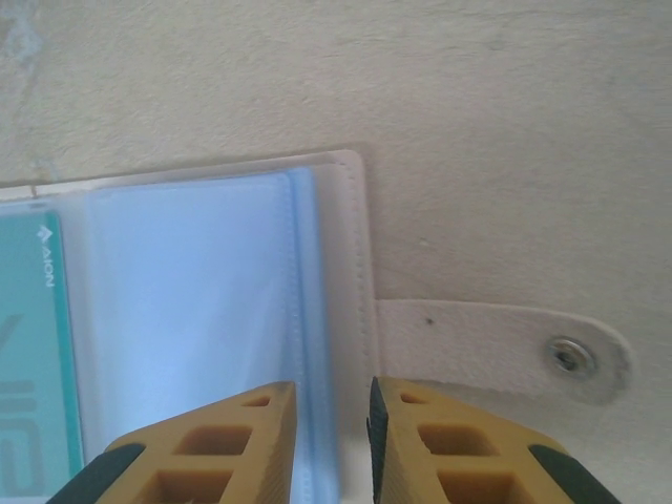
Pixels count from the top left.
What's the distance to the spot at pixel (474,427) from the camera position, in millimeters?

70 mm

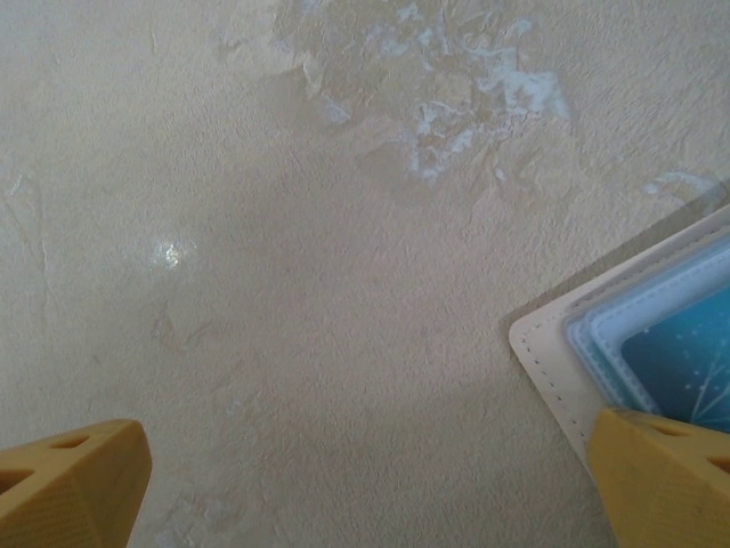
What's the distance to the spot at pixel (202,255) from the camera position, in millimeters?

137 mm

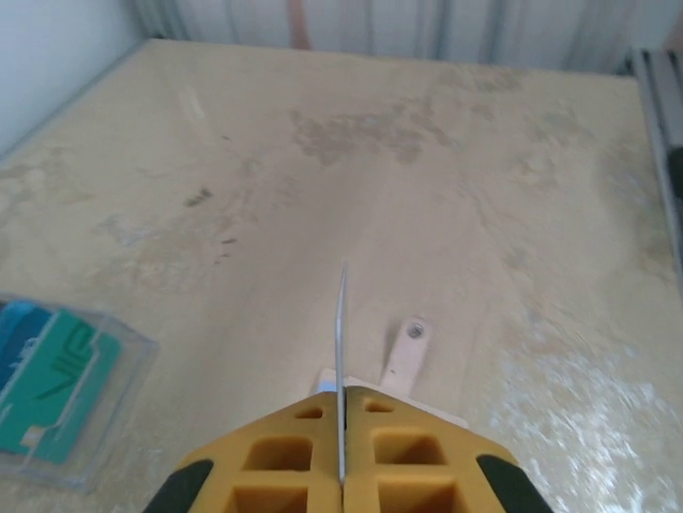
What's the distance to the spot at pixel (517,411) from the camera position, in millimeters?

277 mm

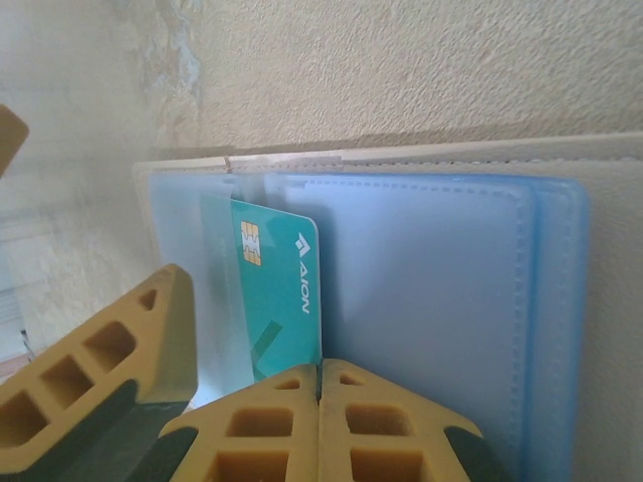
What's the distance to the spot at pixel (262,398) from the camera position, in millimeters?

73 mm

